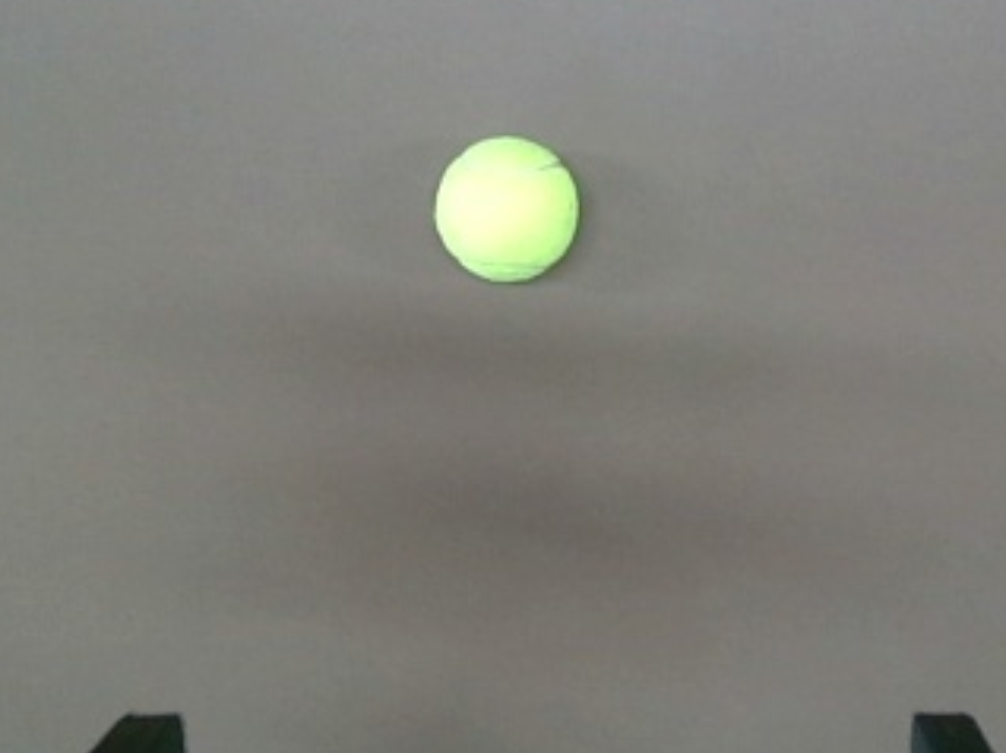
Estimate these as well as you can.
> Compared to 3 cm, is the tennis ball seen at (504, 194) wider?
yes
